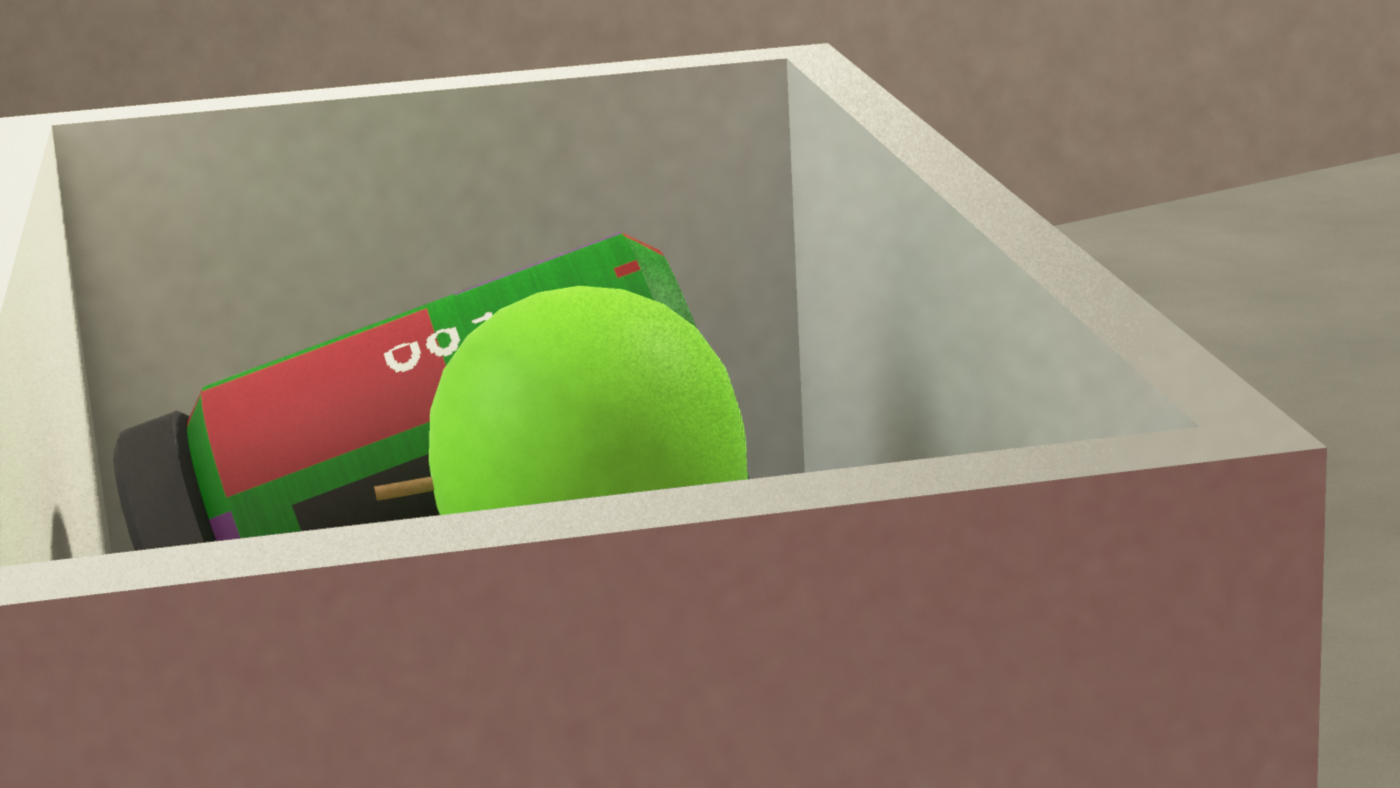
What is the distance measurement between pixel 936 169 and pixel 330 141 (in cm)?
16.5

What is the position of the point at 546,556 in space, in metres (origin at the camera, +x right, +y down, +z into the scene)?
(-0.020, 0.021, 0.330)

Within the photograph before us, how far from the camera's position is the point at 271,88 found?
150.02 inches

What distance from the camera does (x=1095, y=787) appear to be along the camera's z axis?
0.356 meters

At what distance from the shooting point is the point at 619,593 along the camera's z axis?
334 mm

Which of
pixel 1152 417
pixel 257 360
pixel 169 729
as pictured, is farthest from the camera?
pixel 257 360

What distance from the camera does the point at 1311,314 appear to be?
78.8cm

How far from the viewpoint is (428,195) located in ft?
1.989

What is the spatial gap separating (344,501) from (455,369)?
0.052m

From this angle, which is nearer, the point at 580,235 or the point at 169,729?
the point at 169,729

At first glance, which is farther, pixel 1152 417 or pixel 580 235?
pixel 580 235

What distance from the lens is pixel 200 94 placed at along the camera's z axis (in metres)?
3.823

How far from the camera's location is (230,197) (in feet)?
1.961

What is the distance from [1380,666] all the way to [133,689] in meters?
0.317

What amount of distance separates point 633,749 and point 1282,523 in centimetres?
9.4

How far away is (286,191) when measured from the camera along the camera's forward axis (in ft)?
1.968

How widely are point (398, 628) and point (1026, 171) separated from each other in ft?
11.426

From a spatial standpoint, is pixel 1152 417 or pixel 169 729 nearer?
pixel 169 729

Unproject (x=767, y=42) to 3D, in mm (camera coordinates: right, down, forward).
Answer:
(99, -516, 3723)

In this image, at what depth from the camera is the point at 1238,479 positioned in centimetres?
34.5

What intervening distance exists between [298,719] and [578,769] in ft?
0.125

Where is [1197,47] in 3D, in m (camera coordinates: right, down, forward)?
(0.720, -0.501, 3.672)

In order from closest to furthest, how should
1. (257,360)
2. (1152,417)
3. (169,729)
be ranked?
1. (169,729)
2. (1152,417)
3. (257,360)
